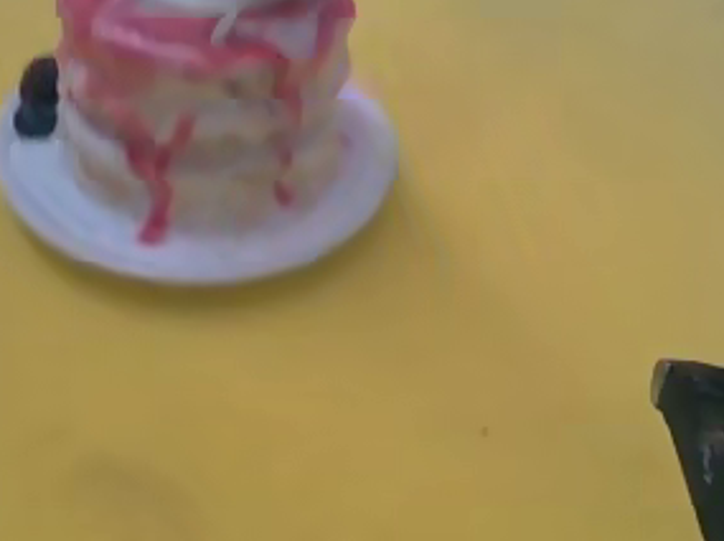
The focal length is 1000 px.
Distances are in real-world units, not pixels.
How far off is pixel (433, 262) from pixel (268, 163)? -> Approximately 2.2 inches.
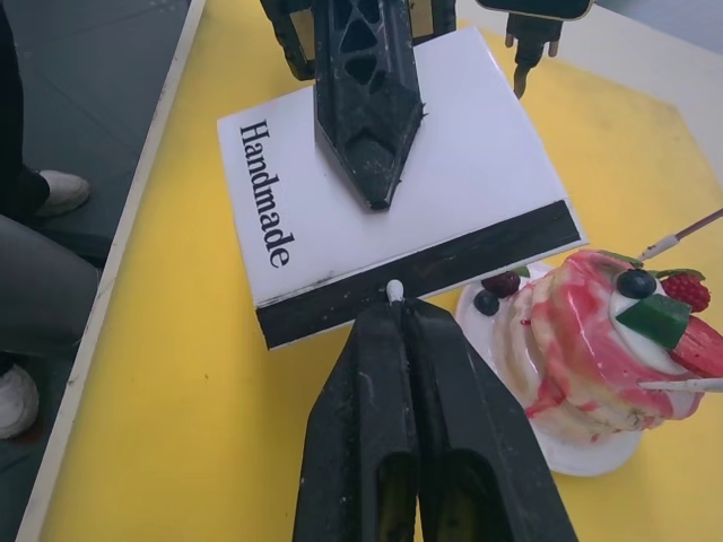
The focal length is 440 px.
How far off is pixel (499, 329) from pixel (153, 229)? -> Approximately 7.3 inches.
